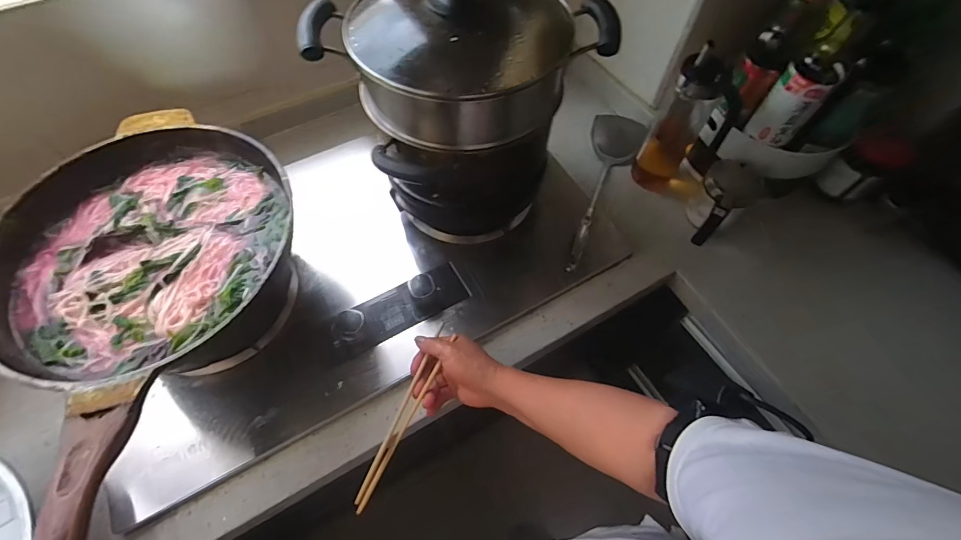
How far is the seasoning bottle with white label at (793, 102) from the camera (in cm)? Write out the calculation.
Edges: (839, 62), (768, 145)
Physical size ≈ 14.4 cm
Size in the image = √((839 − 768)² + (145 − 62)²) = 109 px
Focal length ≈ 410 px
Depth = focal length × physical size / size in the image = 410 × 14.4 / 109 = 54.2 cm
